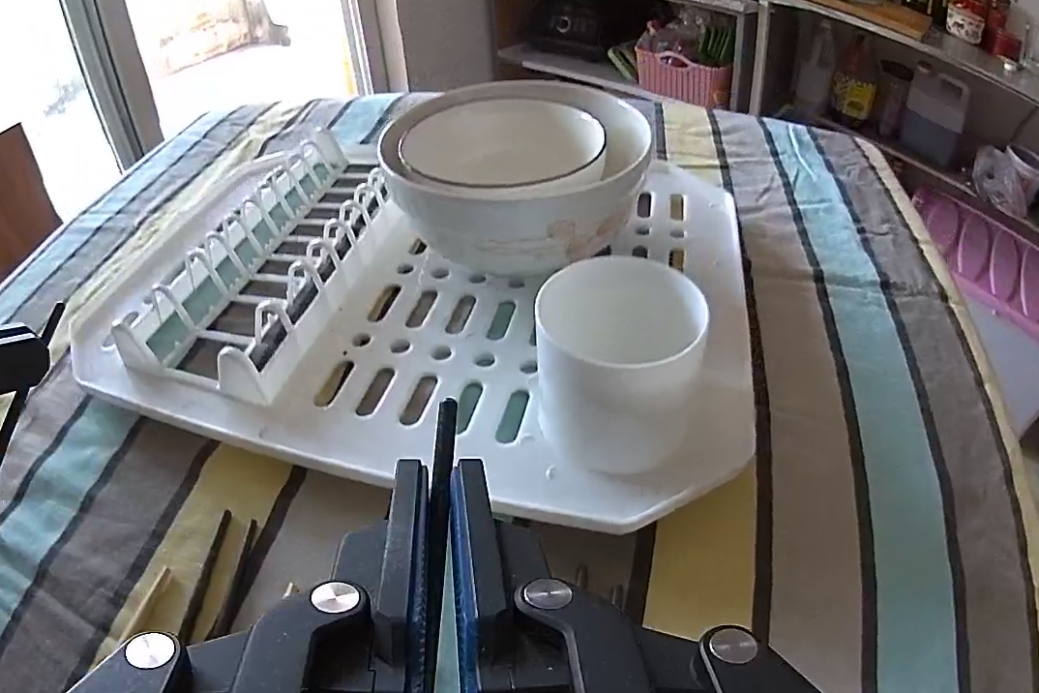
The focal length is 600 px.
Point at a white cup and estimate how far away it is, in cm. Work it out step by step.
Location: (621, 323)
Endpoints: (622, 256), (622, 474)
Size in the image = 474 − 256 = 218 px
True size ≈ 9.0 cm
Depth = focal length × true size ÷ size in the image = 600 × 9.0 ÷ 218 = 24.8 cm
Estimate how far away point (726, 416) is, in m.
0.235
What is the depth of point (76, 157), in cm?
109.5
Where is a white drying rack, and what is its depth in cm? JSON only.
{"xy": [288, 319], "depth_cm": 30.2}
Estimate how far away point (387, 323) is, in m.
0.326
